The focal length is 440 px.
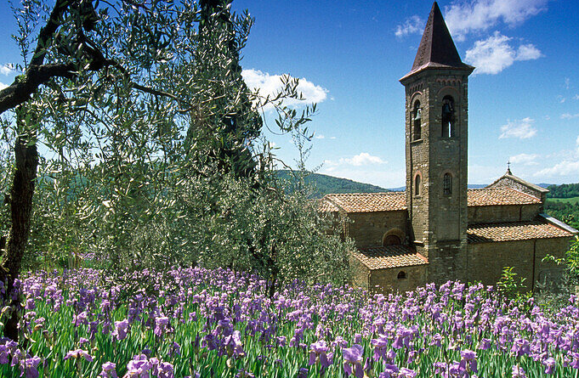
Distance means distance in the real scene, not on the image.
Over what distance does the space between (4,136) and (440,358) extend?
5684mm

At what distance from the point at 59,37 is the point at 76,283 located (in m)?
4.20

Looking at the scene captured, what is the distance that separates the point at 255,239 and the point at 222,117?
534cm

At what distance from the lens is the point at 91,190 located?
379 centimetres

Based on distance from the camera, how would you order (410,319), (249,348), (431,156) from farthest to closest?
(431,156), (410,319), (249,348)

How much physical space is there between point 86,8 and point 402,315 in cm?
599

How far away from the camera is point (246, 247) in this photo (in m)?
10.1

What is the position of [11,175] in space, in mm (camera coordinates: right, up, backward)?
(-3590, 180, -5283)

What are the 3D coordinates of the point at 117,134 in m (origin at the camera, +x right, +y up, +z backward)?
(-1.51, 0.47, -3.70)

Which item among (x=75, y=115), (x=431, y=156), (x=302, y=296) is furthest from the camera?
(x=431, y=156)

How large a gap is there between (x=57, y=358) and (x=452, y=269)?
32171 mm

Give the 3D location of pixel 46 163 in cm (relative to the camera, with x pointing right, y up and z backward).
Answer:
(-239, 25, -407)

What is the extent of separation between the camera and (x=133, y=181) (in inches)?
148

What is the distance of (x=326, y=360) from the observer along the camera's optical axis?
337cm

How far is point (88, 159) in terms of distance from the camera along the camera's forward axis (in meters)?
3.80

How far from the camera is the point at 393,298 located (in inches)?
357

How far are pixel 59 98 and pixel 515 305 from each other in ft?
28.1

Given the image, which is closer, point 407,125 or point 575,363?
point 575,363

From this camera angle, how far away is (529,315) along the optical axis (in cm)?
831

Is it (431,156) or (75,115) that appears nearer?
(75,115)

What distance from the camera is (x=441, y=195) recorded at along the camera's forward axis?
32.6m

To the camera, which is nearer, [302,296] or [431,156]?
[302,296]

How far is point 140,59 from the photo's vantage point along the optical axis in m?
4.53
